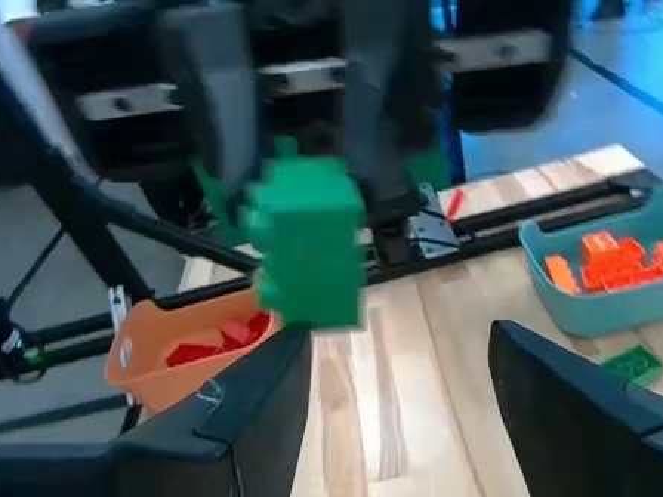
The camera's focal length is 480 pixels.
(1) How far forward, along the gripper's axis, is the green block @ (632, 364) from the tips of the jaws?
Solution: 0.303 meters
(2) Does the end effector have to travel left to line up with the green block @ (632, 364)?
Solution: no
